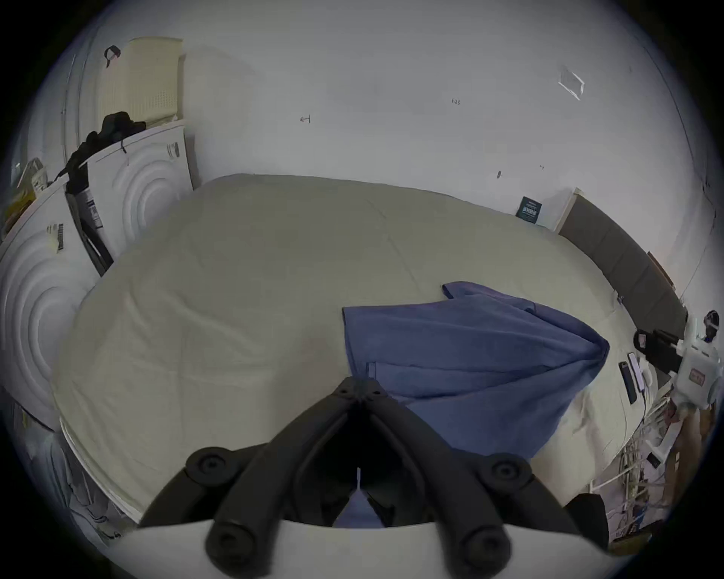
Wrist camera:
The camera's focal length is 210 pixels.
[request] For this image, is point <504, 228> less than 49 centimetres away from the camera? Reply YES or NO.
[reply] NO
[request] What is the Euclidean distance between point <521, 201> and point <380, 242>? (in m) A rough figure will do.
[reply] 1.05 metres
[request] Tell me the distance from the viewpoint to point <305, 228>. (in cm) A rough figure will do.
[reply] 50 centimetres
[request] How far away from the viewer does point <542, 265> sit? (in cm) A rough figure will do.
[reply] 58 centimetres
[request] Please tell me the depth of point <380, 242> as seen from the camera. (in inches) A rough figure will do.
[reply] 19 inches
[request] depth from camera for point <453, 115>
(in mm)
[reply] 678 millimetres
